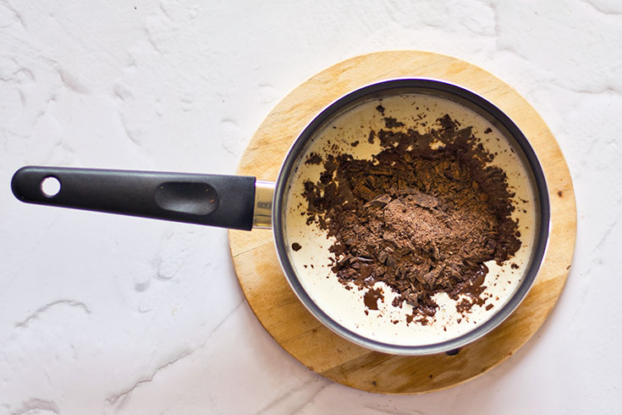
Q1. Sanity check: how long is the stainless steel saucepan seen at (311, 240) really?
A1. ~0.335 meters

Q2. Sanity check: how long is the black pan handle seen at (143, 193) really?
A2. ~0.143 meters

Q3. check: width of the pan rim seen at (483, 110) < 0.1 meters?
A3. no

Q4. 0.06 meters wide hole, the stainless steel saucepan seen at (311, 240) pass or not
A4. no

